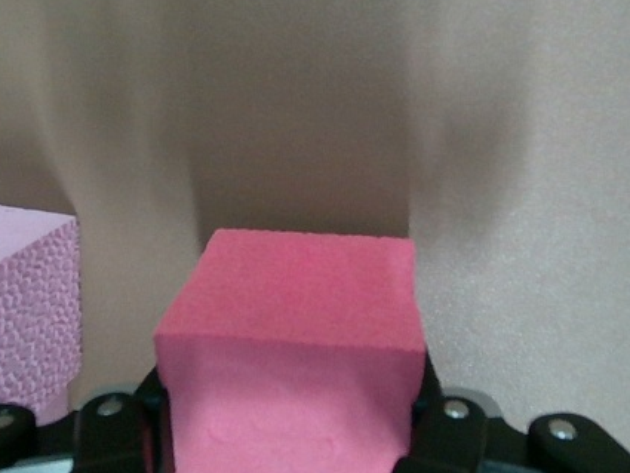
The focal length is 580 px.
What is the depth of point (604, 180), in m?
0.166
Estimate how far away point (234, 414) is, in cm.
12.7
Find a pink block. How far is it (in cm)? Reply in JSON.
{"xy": [292, 346], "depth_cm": 12.2}
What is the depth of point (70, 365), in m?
0.199
